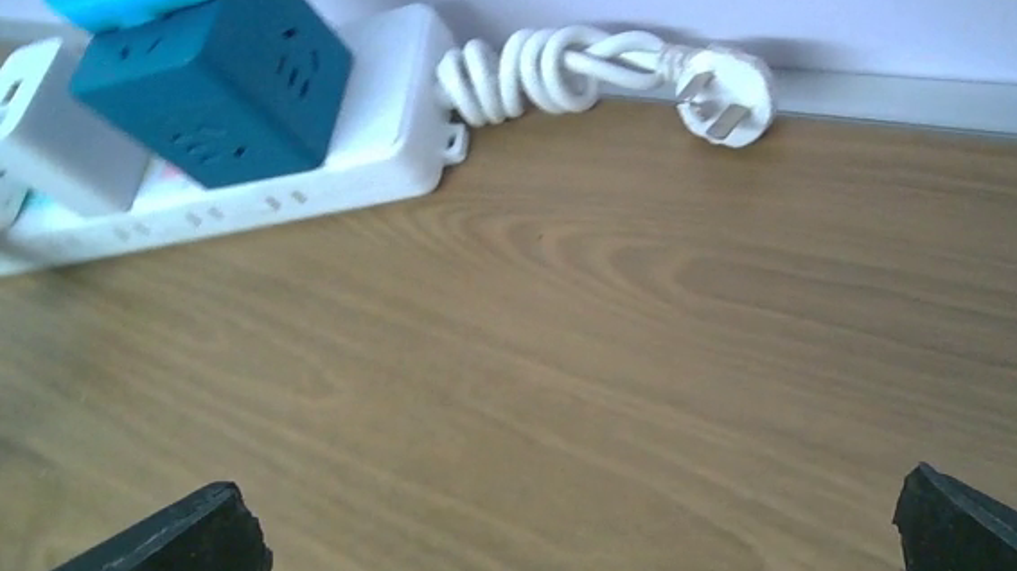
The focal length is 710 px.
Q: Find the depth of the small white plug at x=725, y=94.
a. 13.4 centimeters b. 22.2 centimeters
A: b.
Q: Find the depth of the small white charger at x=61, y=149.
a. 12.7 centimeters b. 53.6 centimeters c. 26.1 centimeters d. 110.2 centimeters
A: c.
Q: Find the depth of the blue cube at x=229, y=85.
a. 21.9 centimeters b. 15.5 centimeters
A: a.
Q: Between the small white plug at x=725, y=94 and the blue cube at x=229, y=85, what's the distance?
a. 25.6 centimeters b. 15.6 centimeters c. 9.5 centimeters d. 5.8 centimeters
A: b.
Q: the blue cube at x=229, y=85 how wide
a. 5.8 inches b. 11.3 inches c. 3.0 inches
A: c.
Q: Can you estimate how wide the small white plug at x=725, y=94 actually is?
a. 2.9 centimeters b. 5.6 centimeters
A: a.
